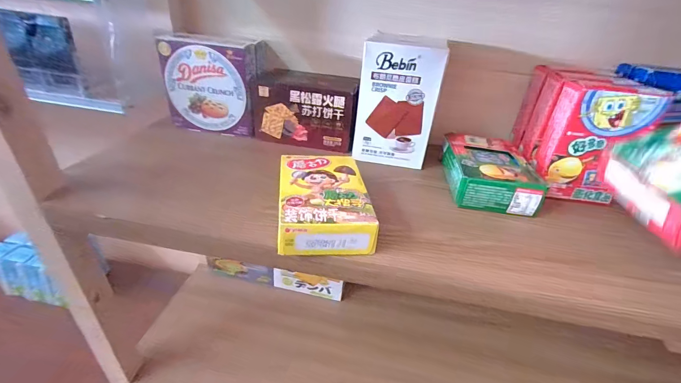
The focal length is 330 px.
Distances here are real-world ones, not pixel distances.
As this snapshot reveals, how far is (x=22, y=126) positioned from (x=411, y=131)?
403 millimetres

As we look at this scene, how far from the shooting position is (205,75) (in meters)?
0.450

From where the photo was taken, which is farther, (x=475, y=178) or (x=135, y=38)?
(x=135, y=38)

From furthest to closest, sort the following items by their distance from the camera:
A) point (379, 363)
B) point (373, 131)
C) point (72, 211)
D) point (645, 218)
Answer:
point (379, 363)
point (373, 131)
point (72, 211)
point (645, 218)

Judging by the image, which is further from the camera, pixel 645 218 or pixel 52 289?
pixel 52 289

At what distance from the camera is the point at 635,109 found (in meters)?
0.346

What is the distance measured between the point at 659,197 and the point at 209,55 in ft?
1.615

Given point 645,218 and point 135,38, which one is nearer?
point 645,218

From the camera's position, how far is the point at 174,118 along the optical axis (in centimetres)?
48.6

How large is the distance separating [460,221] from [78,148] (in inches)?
18.63

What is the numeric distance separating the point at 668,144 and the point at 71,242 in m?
0.583

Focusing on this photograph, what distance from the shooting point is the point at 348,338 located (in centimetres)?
71.6

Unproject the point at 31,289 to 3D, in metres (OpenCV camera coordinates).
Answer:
(-0.647, 0.204, 0.681)

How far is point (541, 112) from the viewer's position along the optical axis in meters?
0.421

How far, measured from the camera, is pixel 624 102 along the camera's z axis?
0.345 meters

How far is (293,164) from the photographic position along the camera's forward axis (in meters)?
0.355

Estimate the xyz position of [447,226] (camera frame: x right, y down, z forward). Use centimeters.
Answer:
(11.3, 3.7, 34.5)

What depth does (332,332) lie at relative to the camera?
0.727m

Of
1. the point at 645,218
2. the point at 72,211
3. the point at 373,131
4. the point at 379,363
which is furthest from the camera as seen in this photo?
the point at 379,363

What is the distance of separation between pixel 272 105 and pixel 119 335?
439 mm

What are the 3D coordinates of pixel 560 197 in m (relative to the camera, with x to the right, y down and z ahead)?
(0.278, 0.007, 0.411)

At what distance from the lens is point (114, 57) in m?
0.421

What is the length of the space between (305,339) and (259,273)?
185 mm
